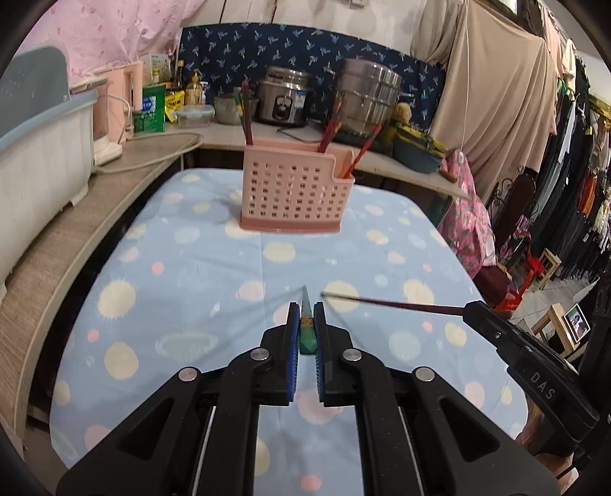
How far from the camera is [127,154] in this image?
1.393ft

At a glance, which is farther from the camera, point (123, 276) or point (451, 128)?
point (451, 128)

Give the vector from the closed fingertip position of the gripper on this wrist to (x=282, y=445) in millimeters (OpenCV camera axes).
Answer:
(-23, 153, 32)

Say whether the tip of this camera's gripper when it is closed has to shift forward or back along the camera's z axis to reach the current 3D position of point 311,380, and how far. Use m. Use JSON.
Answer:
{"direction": "forward", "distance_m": 0.092}

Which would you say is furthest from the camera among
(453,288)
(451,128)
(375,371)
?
(451,128)

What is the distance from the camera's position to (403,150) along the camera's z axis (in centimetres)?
82.5

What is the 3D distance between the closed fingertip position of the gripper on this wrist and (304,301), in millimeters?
173

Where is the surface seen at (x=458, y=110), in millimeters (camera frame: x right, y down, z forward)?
(825, -743, 912)

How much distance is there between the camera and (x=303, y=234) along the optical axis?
0.41 metres

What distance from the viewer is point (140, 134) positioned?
21.34 inches

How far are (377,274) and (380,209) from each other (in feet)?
0.78

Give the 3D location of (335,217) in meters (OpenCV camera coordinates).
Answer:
(0.052, -0.054, 0.420)

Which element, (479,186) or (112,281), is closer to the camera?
(112,281)

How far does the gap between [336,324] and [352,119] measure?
0.81 m

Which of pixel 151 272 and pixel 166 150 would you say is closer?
pixel 151 272

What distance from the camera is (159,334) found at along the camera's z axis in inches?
8.64

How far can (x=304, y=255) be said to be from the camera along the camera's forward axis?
14.57 inches

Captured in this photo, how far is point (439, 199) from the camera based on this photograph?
94.3 centimetres

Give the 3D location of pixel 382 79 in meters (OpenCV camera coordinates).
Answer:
(0.282, -0.625, 0.680)

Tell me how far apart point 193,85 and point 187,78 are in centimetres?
8.8

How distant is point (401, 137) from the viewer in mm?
805

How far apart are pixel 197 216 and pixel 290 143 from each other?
0.688 ft

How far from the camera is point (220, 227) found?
38.3cm

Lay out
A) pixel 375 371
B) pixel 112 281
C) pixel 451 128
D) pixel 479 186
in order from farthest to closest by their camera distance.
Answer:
pixel 479 186
pixel 451 128
pixel 112 281
pixel 375 371

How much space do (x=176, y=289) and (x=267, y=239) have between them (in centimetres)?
17.1

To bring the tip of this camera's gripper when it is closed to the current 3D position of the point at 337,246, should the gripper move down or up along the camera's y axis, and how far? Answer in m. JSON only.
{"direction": "up", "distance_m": 0.037}

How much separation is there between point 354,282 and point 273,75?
876 mm
